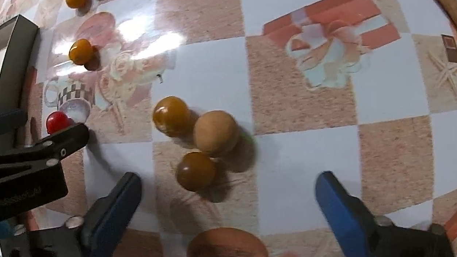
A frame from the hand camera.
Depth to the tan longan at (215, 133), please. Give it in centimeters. 11.4cm
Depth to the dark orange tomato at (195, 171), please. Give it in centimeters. 11.6cm
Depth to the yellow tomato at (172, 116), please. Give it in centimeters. 12.1cm
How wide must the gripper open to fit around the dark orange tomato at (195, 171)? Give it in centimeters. 2.2cm
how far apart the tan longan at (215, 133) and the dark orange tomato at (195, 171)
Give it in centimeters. 2.3cm
